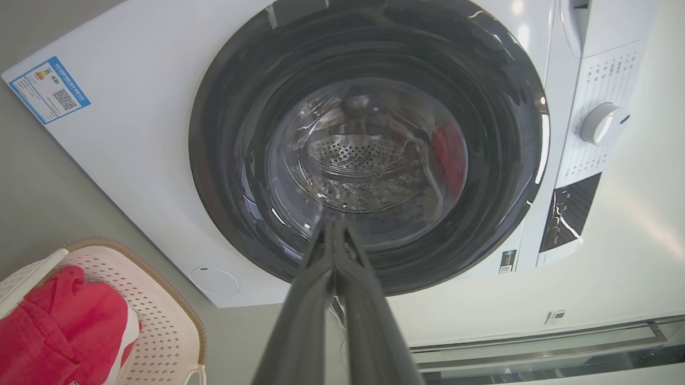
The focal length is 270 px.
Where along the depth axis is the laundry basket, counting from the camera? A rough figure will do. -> It's 462 mm away.
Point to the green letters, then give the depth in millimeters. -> This photo doesn't show any green letters.
